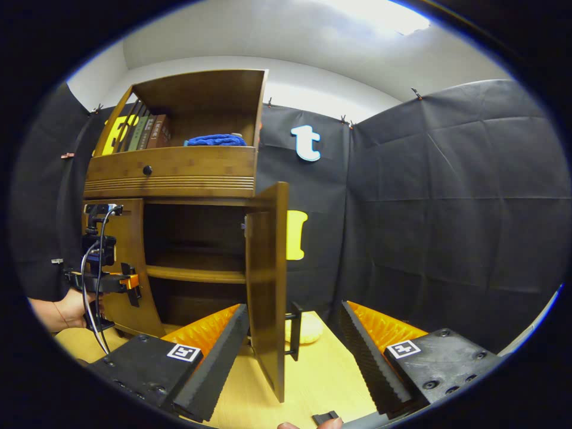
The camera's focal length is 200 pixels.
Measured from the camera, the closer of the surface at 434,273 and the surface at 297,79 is the surface at 434,273.
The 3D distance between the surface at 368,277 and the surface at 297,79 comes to 166.6 cm.
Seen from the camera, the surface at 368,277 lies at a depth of 90.3 cm.
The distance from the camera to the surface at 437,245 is 56.1 cm.
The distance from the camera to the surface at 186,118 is 75.6 cm.
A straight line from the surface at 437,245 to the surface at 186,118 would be 130.1 cm long.
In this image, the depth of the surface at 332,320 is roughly 110.5 cm.
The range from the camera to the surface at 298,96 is 114.5 cm.
